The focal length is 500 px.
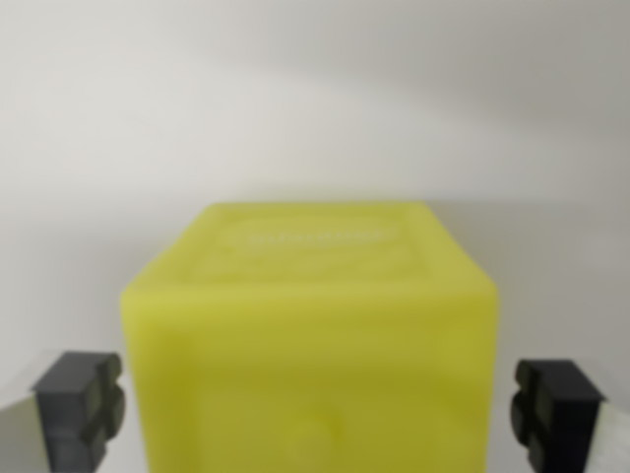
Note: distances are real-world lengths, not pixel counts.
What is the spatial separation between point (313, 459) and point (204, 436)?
0.018m

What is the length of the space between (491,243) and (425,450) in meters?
0.061

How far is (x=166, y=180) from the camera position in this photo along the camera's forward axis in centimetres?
12.2

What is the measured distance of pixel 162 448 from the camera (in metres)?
0.080

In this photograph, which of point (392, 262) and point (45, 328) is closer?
point (392, 262)

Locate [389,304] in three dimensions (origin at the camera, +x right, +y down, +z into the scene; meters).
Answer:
(0.010, 0.010, 0.074)

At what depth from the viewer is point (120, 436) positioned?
14.4cm

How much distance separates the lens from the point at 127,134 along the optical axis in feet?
0.390

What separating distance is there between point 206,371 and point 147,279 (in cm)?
1.7

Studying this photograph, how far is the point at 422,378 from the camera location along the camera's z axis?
3.03 inches

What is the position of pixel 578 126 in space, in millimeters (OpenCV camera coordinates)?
(59, -26, 116)

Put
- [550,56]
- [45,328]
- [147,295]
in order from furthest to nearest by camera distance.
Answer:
[45,328]
[550,56]
[147,295]

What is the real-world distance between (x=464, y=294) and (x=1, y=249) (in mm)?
116

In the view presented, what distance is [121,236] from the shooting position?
0.126 metres

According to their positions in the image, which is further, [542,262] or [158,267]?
[542,262]

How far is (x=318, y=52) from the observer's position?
0.113 m

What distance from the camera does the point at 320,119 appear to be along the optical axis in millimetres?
117

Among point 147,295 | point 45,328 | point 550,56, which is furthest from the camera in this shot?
point 45,328

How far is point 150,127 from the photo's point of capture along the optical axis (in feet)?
0.388

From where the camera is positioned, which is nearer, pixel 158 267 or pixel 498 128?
pixel 158 267

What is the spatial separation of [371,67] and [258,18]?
1.08 inches

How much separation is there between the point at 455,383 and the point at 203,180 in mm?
76

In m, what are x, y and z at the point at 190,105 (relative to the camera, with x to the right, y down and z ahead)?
(-0.031, -0.031, 0.117)
